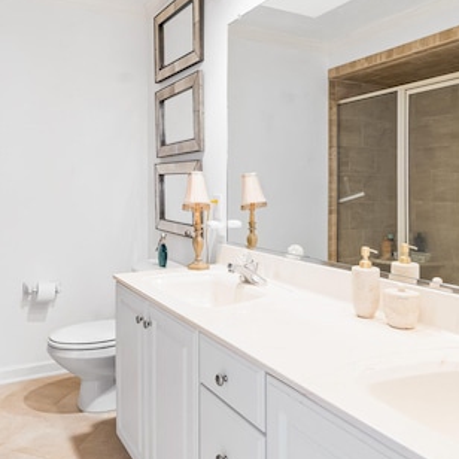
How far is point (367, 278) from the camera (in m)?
1.32
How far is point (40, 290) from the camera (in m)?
2.70
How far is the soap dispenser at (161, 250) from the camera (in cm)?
255.5
